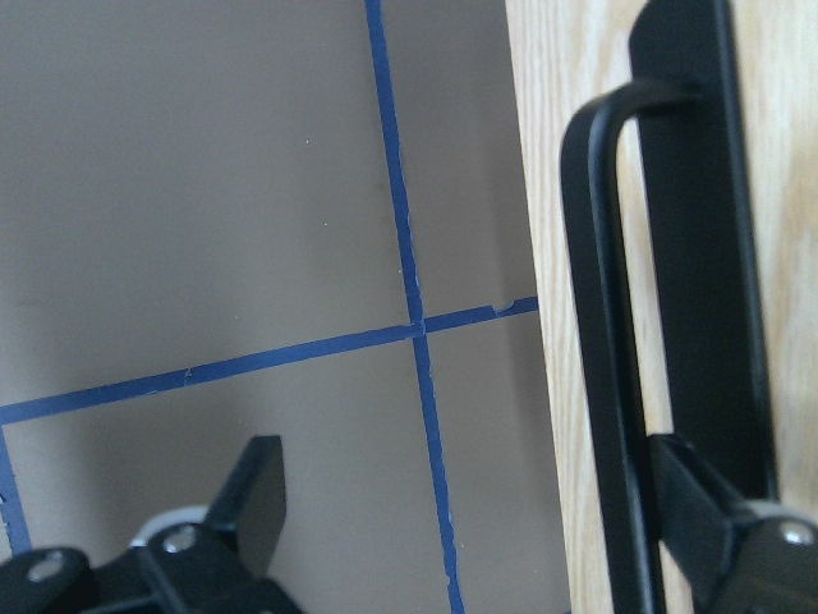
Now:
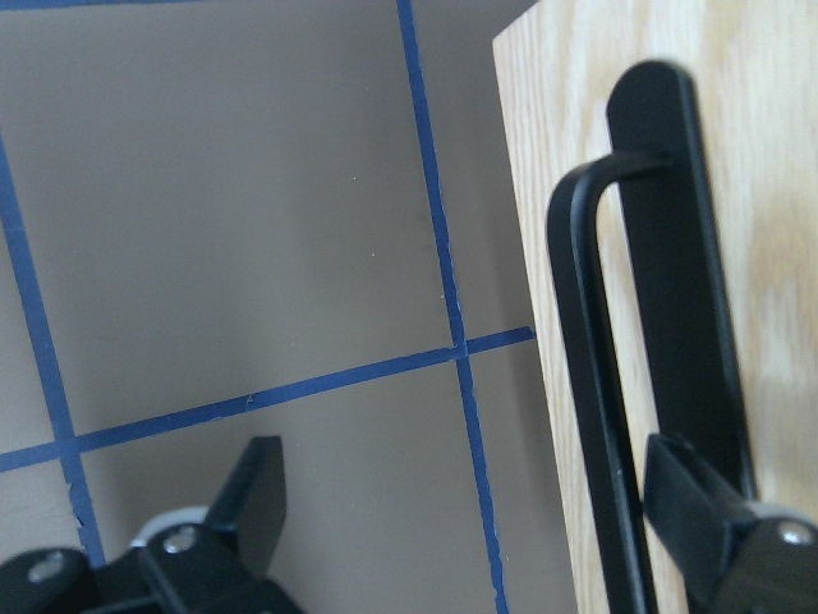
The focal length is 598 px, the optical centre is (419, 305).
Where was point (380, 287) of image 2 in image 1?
[333, 258]
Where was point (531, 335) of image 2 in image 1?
[493, 315]
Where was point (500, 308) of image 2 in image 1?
[460, 286]
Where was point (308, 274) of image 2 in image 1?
[256, 242]
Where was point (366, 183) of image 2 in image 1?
[320, 148]
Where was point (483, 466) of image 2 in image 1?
[439, 449]
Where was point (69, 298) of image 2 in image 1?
out of view
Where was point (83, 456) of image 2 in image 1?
[7, 426]
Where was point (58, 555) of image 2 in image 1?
on the gripper
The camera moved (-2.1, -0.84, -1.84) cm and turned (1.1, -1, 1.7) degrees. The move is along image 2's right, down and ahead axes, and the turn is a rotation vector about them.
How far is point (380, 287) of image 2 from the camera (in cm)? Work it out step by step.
Same point in image 1: (333, 258)
Lens distortion: small
Corrected for the turn = (333, 258) rotated by (-1.1, 1, -1.7) degrees = (343, 272)
Parallax in x = 343 - 380 = -37 px
Pixels from centre = 343 - 419 = -76 px
Depth = (focal length * move right - pixels from centre * move ahead) / parallax = (598 * (-2.1) - (-76) * (-1.84)) / (-37) = (-1255.8 - 139.84) / (-37) = -1395.64 / (-37) = 37.7 cm
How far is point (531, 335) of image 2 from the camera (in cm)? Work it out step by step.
Same point in image 1: (493, 315)
Lens distortion: small
Corrected for the turn = (493, 315) rotated by (-1.1, 1, -1.7) degrees = (504, 324)
Parallax in x = 504 - 531 = -27 px
Pixels from centre = 504 - 419 = 85 px
Depth = (focal length * move right - pixels from centre * move ahead) / parallax = (598 * (-2.1) - 85 * (-1.84)) / (-27) = (-1255.8 - (-156.4)) / (-27) = -1099.4 / (-27) = 40.7 cm
